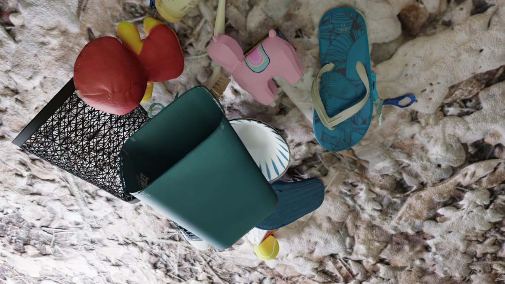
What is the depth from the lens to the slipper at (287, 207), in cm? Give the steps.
Edge pixels: (255, 226), (322, 182)
Real size across the view ≈ 17.9 cm
Size in the image = √((322 − 255)² + (226 − 182)²) = 80 px
Focal length ≈ 360 px
Distance from the camera = focal length × real size ÷ size in the image = 360 × 17.9 ÷ 80 = 80.5 cm
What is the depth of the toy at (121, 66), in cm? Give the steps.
Edge pixels: (79, 98), (175, 33)
Real size across the view ≈ 20.1 cm
Size in the image = √((175 − 79)² + (98 − 33)²) = 116 px
Distance from the camera = focal length × real size ÷ size in the image = 360 × 20.1 ÷ 116 = 62.4 cm
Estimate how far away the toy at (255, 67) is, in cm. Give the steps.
Edge pixels: (212, 38), (276, 98)
Real size across the view ≈ 15.0 cm
Size in the image = √((276 − 212)² + (98 − 38)²) = 88 px
Distance from the camera = focal length × real size ÷ size in the image = 360 × 15.0 ÷ 88 = 61.4 cm
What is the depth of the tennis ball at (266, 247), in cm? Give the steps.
Edge pixels: (257, 256), (278, 242)
Real size across the view ≈ 6.6 cm
Size in the image = √((278 − 257)² + (256 − 242)²) = 25 px
Distance from the camera = focal length × real size ÷ size in the image = 360 × 6.6 ÷ 25 = 95.0 cm
